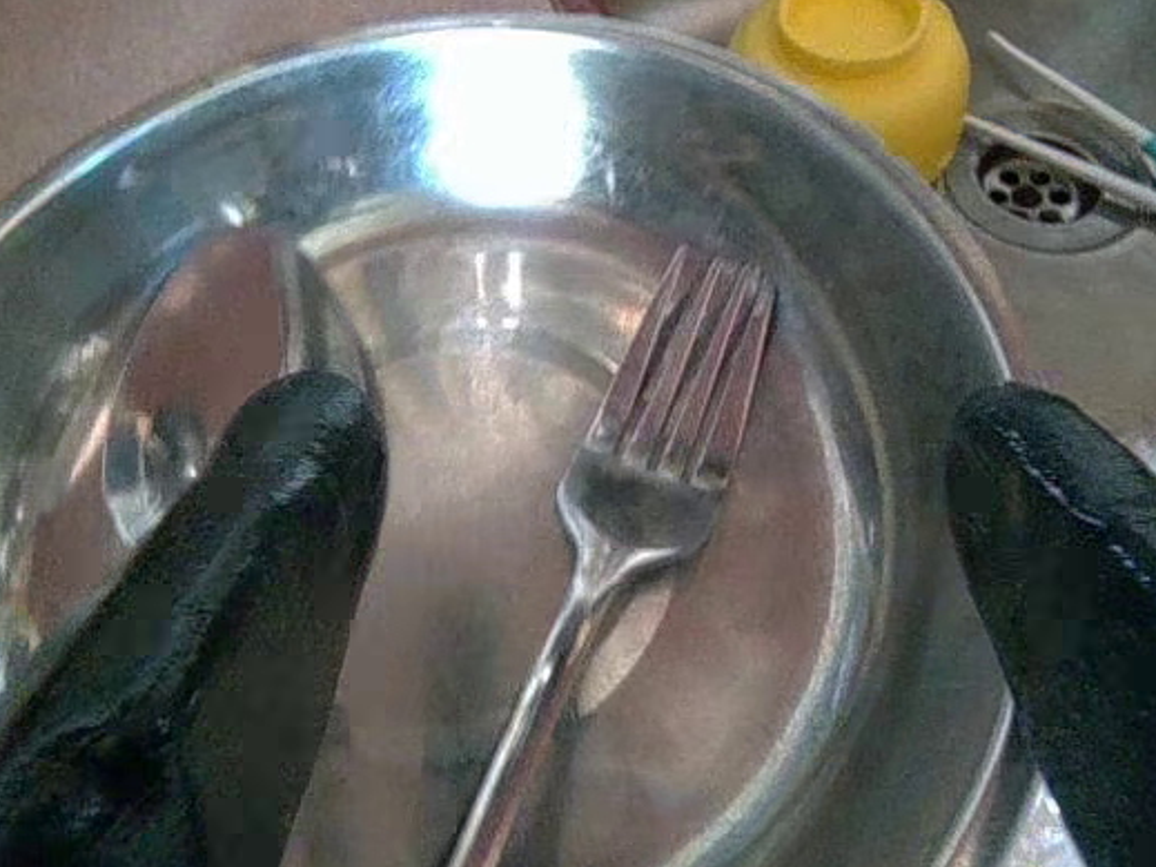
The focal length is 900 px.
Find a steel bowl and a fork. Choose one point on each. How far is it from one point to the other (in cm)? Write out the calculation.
Steel bowl: pixel (785, 761), depth ≈ 12.5 cm
Fork: pixel (647, 478), depth ≈ 14.8 cm
Difference in the image plane ≈ 4.2 cm
Depth difference = 14.8 - 12.5 = 2.3 cm
Distance = √(difference in the image plane² + depth difference²) = √(4.2² + 2.3²) = 4.8 cm
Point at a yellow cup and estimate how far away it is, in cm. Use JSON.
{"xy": [854, 32], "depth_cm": 35.3}
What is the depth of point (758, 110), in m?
0.15
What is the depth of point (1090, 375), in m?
0.34
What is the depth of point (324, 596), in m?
0.08
